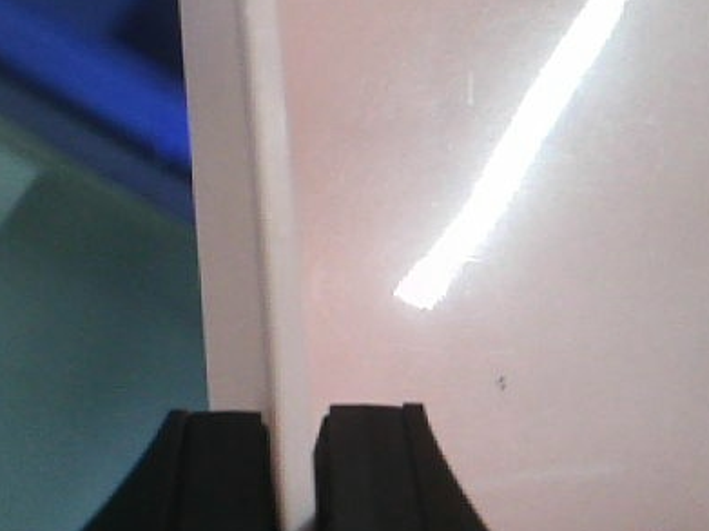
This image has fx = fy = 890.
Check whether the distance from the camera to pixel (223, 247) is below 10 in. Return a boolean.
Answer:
True
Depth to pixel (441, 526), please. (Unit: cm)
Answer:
About 8.6 cm.
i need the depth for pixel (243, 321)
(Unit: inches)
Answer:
About 5.3 in.
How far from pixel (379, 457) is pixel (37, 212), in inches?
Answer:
About 44.3 in.
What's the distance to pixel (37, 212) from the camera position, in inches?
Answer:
About 44.8 in.
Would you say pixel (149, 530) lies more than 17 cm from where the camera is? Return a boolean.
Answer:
False
